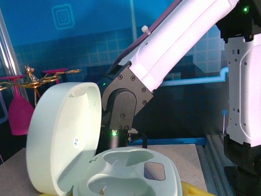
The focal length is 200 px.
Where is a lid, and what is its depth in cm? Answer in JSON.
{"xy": [61, 134], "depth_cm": 7.8}
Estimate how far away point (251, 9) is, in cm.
27.3
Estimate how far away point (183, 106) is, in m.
0.720
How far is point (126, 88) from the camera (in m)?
0.260
